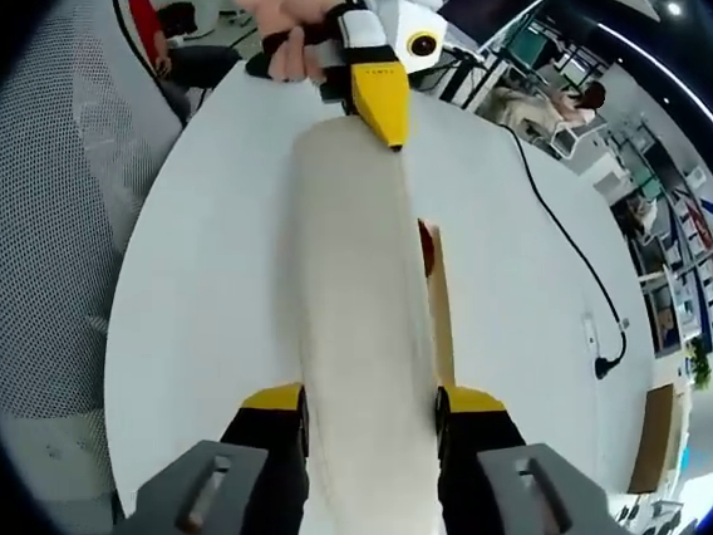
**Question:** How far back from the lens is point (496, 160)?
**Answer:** Its depth is about 39.5 cm.

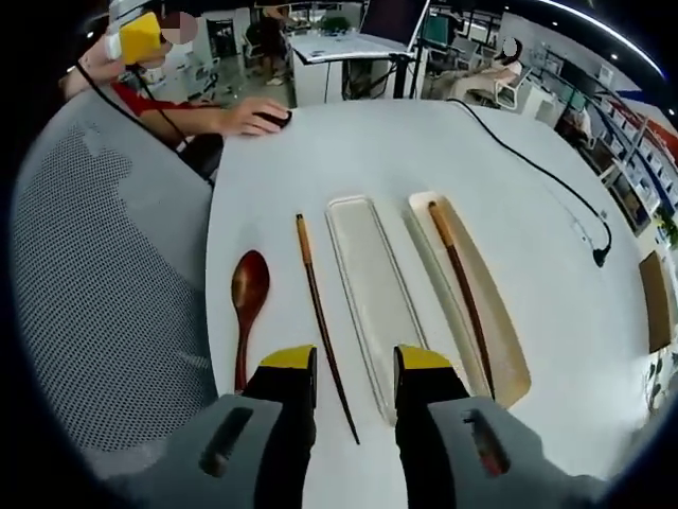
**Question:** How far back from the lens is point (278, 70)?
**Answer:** Its depth is about 289.3 cm.

